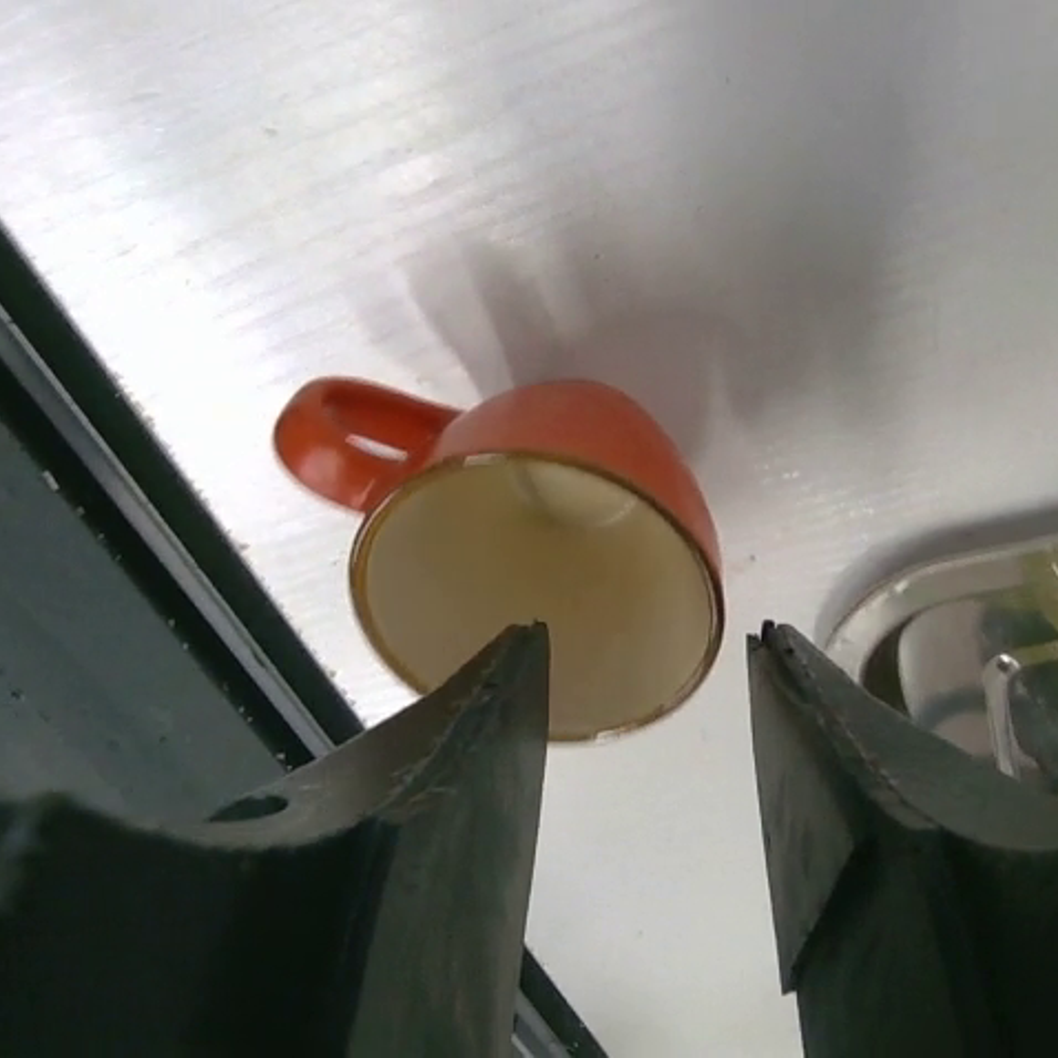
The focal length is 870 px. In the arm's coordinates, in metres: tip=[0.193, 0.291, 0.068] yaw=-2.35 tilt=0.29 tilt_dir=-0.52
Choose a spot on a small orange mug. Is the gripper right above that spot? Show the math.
Small orange mug: at (545, 503)
Going straight down, the gripper lands at: (649, 640)
Gap right in the image ≈ -0.025 m
Gap up in the image ≈ 0.000 m
Image right, in the arm's axes = (cos(yaw), sin(yaw)) = (cos(-2.35), sin(-2.35)) = (-0.703, -0.711)
Image up, in the arm's axes = (-sin(yaw), cos(yaw)) = (0.711, -0.703)
Move = gap right × image right + gap up × image up = -0.025 × (-0.703, -0.711) + 0.000 × (0.711, -0.703) = (0.018, 0.018) m
New position = tip + move = (0.193, 0.291) + (0.018, 0.018) = (0.211, 0.309) m
Distance to move = √(0.018² + 0.018²) = 0.025 m
Lined up (within 0.02 m)? 0.025 ≥ 0.02, so no
